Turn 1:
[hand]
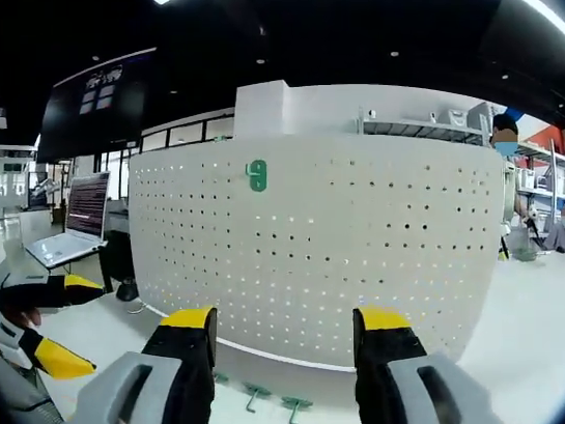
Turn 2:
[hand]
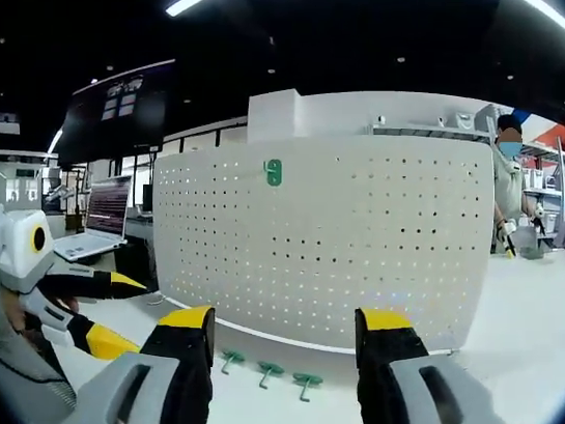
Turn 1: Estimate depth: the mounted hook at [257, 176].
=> 12.1 in
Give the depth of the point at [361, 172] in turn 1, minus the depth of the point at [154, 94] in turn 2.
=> -12.1 in
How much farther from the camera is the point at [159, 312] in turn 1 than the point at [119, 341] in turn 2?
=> 12.0 in
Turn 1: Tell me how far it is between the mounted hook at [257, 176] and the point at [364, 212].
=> 6.0 in
